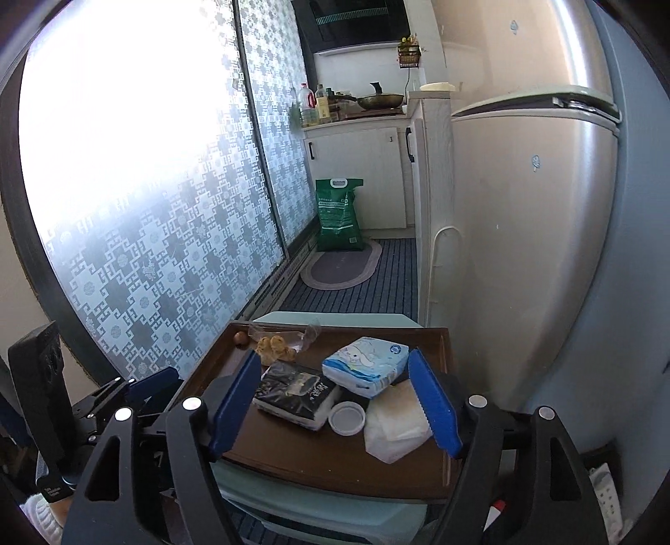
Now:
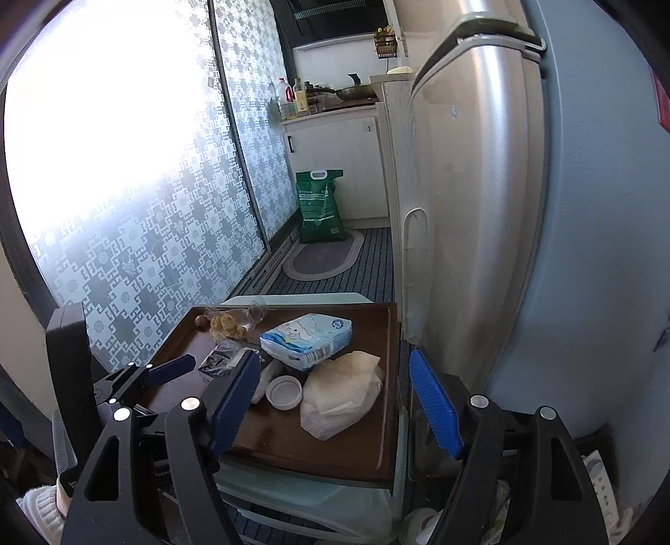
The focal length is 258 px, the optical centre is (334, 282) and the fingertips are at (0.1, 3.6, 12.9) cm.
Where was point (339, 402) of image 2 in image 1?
[407, 428]
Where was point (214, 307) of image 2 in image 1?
[257, 325]
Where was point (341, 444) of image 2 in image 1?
[406, 466]
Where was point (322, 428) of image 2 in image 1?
[389, 452]
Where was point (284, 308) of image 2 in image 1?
[336, 330]
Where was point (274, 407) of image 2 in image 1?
[337, 433]
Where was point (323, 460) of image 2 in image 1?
[390, 483]
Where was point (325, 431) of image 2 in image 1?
[393, 455]
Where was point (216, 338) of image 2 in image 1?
[264, 359]
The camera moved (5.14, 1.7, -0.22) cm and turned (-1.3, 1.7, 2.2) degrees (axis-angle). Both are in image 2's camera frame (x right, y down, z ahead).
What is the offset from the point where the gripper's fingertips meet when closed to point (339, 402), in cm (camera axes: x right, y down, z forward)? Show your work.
Same point in image 1: (407, 428)
Lens distortion: too large to triangulate
Depth ≈ 17.6 cm
Right of the camera ≈ 0.4 cm
Down from the camera ≈ 8.8 cm
Offset = (right, down, depth) − fingertips = (0.4, 8.8, 17.6) − (0.1, 3.6, 12.9) = (0.3, 5.2, 4.7) cm
Would closing now pinch that exact spot? no
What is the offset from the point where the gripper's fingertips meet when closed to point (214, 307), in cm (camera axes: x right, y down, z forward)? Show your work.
Same point in image 1: (257, 325)
Lens distortion: too large to triangulate
Depth ≈ 30.8 cm
Right of the camera ≈ -15.6 cm
Down from the camera ≈ 3.2 cm
Offset = (right, down, depth) − fingertips = (-15.6, 3.2, 30.8) − (0.1, 3.6, 12.9) = (-15.7, -0.4, 17.9) cm
Would closing now pinch that exact spot? no
